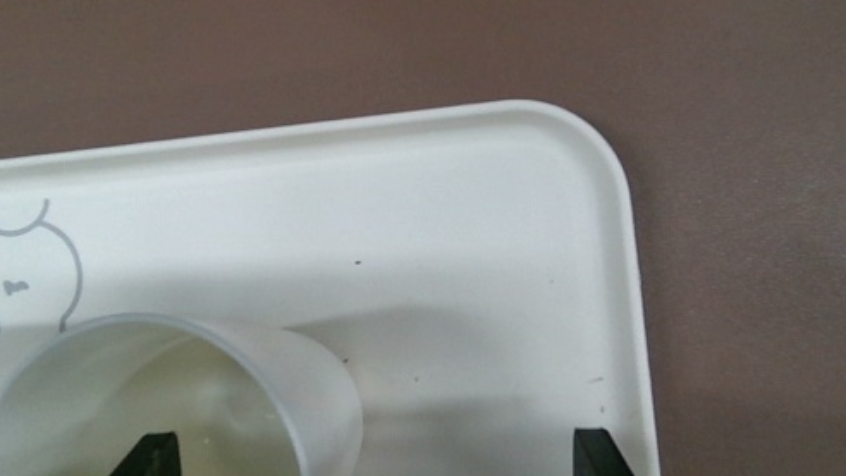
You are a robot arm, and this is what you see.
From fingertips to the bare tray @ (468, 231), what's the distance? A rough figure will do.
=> The bare tray @ (468, 231) is 3 in away.
